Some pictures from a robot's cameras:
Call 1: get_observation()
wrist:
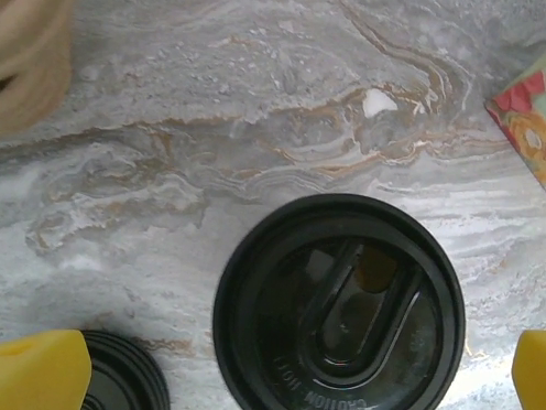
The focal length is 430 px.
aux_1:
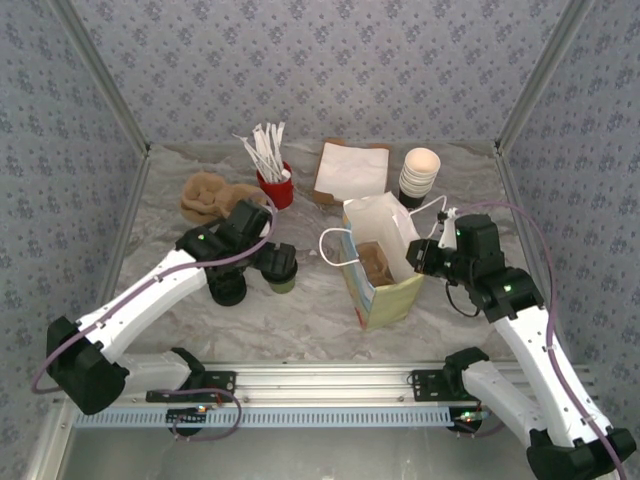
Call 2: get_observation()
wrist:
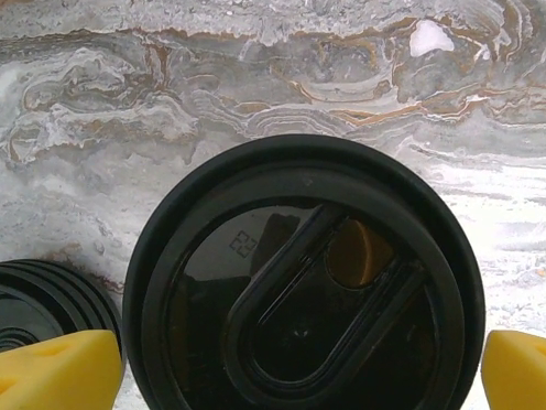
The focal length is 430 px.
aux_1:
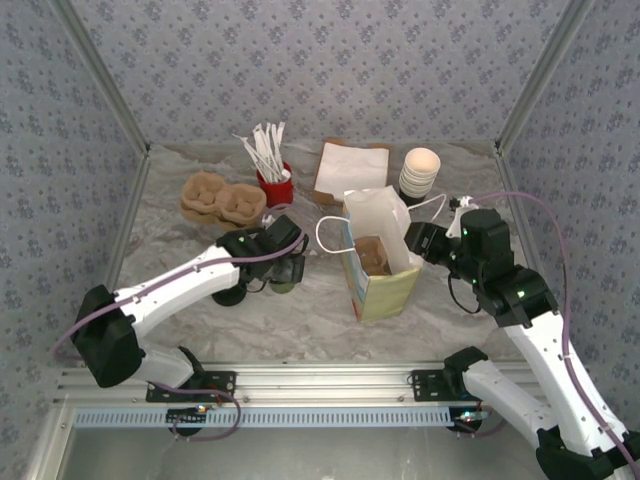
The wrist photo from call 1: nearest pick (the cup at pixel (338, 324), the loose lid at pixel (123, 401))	cup
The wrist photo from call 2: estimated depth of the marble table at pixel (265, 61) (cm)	21.5
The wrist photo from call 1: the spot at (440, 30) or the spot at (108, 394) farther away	spot at (440, 30)
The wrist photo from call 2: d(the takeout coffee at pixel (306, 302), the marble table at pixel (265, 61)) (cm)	15.0
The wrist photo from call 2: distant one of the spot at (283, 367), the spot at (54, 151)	spot at (54, 151)
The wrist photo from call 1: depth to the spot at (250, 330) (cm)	14.0
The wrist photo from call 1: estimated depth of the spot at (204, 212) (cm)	26.2
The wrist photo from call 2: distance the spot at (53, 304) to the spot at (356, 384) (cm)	13.2
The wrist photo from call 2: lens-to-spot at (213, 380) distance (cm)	10.2
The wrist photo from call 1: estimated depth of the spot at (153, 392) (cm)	21.3
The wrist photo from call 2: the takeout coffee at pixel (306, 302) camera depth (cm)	9.9
